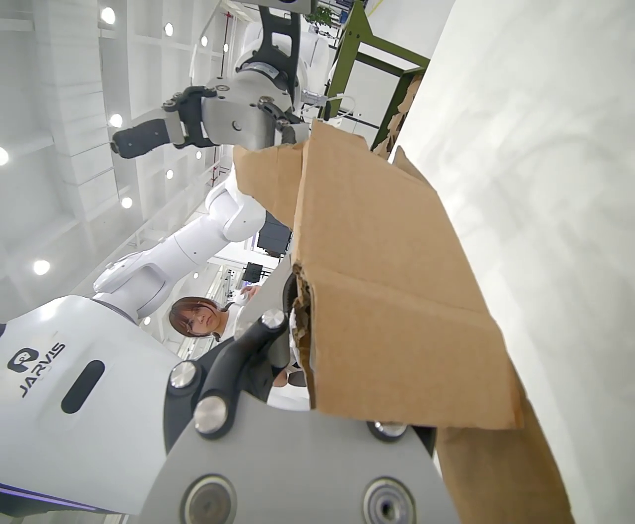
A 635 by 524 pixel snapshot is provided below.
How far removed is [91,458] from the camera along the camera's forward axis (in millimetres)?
254

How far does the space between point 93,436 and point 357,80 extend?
1.20m

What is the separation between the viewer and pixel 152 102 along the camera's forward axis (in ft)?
12.95

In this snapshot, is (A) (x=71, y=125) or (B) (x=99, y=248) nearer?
(A) (x=71, y=125)

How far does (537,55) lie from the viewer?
0.23 meters

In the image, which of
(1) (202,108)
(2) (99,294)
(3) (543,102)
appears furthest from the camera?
(2) (99,294)

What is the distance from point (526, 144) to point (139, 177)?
17.294 feet

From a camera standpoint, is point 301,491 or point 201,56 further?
point 201,56

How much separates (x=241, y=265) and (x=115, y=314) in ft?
16.38

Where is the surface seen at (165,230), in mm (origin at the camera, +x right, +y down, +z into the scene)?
(-3189, -445, 5136)

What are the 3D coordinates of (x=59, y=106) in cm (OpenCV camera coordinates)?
(-317.2, -182.4, 268.9)

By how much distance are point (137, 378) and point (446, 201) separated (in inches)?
20.76

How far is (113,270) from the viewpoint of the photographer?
0.47 m

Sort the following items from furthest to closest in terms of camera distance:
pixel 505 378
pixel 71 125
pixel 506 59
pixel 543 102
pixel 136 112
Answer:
pixel 136 112 → pixel 71 125 → pixel 506 59 → pixel 543 102 → pixel 505 378

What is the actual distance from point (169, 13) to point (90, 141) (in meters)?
2.60

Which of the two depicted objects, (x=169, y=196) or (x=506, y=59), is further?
(x=169, y=196)

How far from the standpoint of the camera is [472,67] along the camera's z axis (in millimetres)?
331

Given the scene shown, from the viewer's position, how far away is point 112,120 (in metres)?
3.48

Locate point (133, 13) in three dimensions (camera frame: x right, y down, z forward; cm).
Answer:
(-258.2, -347.8, 306.5)

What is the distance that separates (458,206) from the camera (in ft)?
1.04

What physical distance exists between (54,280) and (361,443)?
486.5cm

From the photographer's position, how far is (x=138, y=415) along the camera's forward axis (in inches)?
12.08

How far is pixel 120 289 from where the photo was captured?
45.7cm
